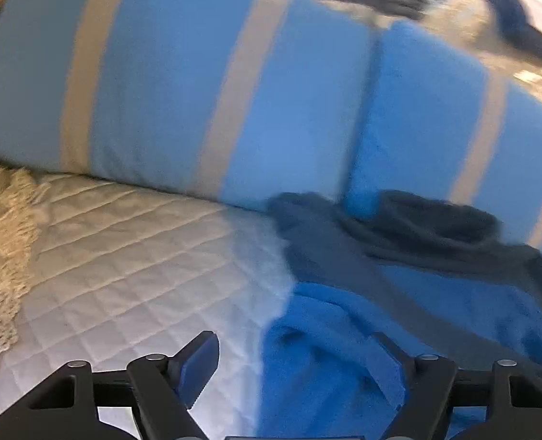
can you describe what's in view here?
there's a pale quilted cover with some crumpled blue and dark grey clothing or fabric lying on it. behind that are blue cushions or padding with lighter vertical stripes, and a bit of cream lacy or fluffy material shows at the left edge. dark gripper fingers poke in along the bottom.
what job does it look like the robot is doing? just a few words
probably picking up or sorting clothes
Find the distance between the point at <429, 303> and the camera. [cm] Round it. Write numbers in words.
Forty-five centimetres.
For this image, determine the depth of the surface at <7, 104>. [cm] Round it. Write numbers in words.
Thirty-seven centimetres.
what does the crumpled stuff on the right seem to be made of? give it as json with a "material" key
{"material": "fabric"}
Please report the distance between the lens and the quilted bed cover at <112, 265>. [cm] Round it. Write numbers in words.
Forty centimetres.
